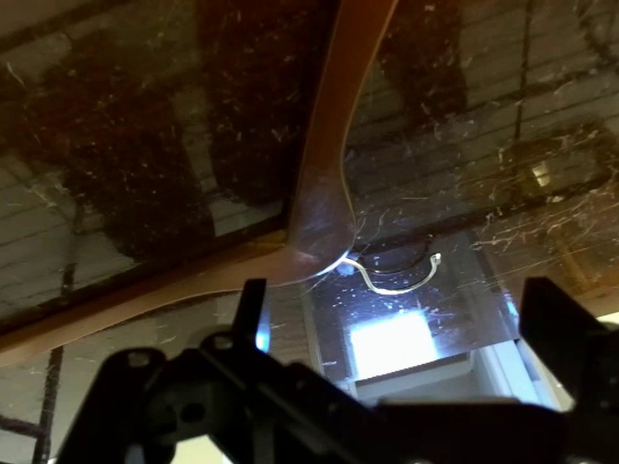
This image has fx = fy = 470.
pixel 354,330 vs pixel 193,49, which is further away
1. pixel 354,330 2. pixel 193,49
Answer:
1. pixel 354,330
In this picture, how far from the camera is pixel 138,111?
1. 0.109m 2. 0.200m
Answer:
2. 0.200m
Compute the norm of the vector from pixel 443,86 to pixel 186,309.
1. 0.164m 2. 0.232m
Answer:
2. 0.232m
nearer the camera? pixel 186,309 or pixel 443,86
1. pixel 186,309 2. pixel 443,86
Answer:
2. pixel 443,86
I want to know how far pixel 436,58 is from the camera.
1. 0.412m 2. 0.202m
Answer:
2. 0.202m
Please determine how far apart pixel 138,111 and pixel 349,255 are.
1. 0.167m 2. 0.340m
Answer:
1. 0.167m
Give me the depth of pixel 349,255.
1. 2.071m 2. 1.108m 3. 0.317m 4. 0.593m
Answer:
3. 0.317m
